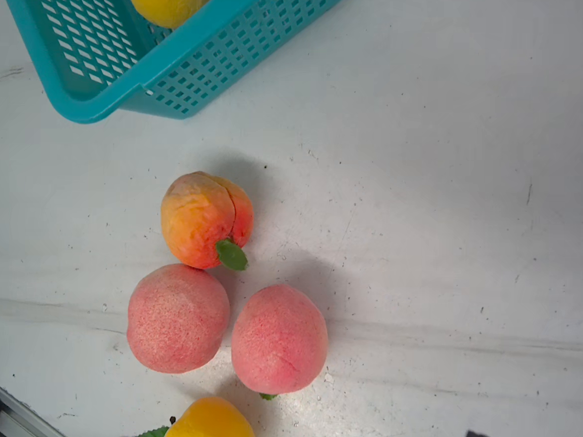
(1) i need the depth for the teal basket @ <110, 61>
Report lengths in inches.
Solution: 10.6 inches
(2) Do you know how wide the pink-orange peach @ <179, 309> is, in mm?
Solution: 69 millimetres
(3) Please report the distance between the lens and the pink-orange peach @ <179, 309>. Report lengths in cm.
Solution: 23.7 centimetres
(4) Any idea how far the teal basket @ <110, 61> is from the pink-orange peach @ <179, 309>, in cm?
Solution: 19.8 centimetres
